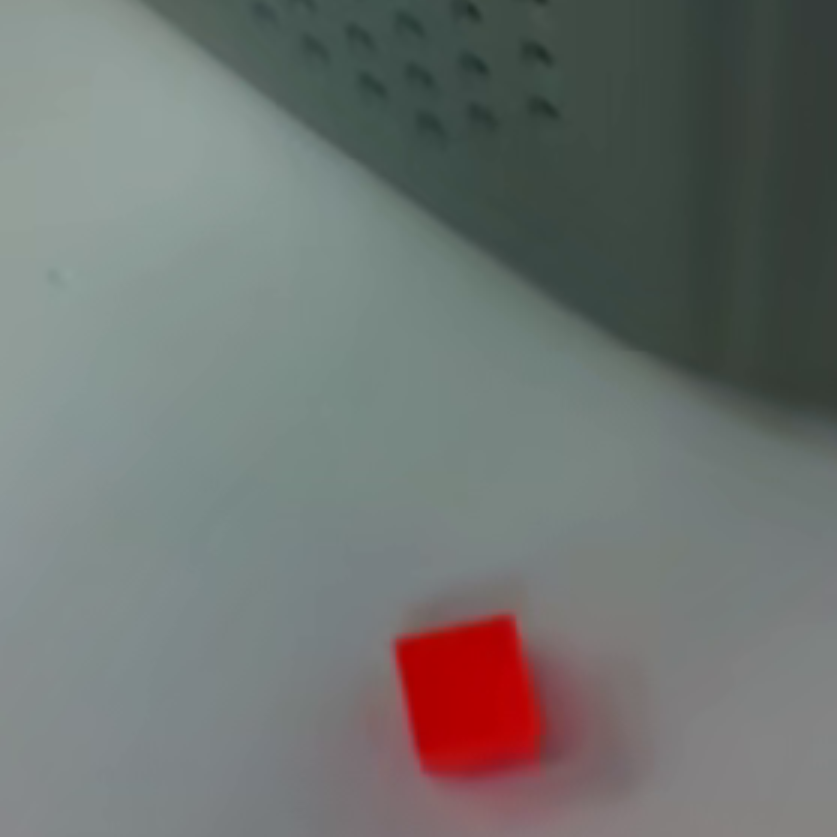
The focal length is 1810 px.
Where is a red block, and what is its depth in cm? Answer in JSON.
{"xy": [469, 691], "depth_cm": 22.7}
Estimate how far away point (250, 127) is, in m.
0.29
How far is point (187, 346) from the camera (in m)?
0.27
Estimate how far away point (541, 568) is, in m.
0.25
